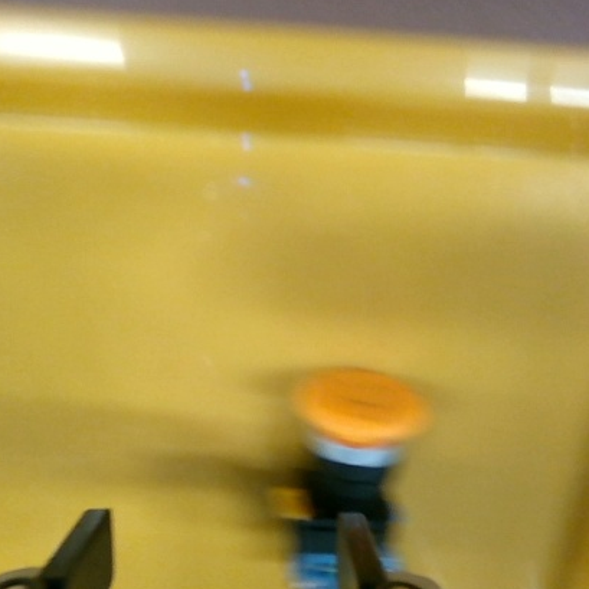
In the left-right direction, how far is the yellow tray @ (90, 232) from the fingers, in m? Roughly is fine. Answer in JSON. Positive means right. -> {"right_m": -0.04}
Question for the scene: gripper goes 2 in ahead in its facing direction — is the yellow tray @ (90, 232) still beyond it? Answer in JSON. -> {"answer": false}
